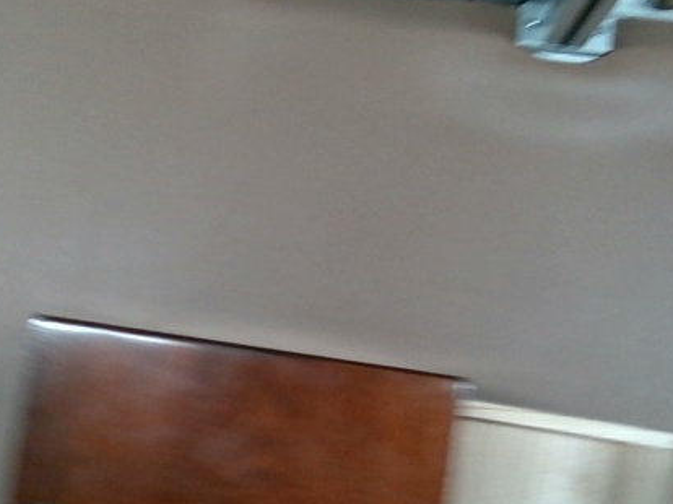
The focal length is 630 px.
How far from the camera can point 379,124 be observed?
1.976 ft

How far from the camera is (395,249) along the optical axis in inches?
22.92

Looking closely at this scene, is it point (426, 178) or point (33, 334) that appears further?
point (426, 178)

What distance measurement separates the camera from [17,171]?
1.977ft

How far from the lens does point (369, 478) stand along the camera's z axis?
34.5 centimetres

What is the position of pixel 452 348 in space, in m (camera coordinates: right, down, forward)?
(0.103, 0.087, 0.567)

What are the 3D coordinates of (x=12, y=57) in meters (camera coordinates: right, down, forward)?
(-0.327, -0.196, 0.622)

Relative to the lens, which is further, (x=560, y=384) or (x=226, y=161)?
(x=226, y=161)

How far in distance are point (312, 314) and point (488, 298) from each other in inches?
6.19

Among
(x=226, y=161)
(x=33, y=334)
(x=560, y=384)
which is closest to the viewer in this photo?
(x=33, y=334)

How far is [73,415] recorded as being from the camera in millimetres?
355

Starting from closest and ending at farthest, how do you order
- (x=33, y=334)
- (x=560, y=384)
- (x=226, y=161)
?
(x=33, y=334) < (x=560, y=384) < (x=226, y=161)

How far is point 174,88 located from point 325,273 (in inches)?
9.19

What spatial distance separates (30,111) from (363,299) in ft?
1.24

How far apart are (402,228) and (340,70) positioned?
6.38 inches

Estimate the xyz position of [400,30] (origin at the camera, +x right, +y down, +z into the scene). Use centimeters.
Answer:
(5.9, -20.8, 61.8)

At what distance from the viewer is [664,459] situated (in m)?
0.39

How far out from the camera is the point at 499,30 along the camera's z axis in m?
0.62

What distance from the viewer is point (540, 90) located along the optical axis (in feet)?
1.99

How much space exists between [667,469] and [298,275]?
1.058 feet

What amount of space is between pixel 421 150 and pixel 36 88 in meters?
0.38

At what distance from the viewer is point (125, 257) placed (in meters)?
0.59
